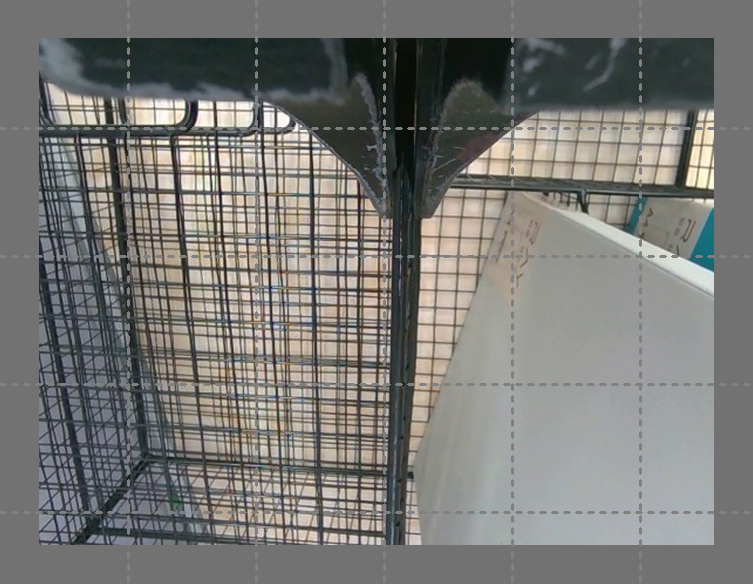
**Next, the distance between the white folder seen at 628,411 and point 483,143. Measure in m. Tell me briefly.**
Around 0.117 m.

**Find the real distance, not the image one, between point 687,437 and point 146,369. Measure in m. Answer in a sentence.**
They're about 0.383 m apart.

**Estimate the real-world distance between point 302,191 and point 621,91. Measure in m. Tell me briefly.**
Best guess: 0.339 m.

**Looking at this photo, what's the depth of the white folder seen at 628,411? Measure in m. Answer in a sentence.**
The camera is 0.162 m from the white folder seen at 628,411.

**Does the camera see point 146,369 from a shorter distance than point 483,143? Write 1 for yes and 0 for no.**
0

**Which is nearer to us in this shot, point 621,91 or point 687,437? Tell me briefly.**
Closer: point 621,91

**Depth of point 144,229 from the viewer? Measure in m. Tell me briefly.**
About 0.376 m.

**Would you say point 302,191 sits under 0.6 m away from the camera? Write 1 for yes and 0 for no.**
1

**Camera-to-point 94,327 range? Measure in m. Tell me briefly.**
Looks like 0.391 m.

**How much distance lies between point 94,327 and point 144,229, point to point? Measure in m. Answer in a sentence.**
I'd say 0.086 m.

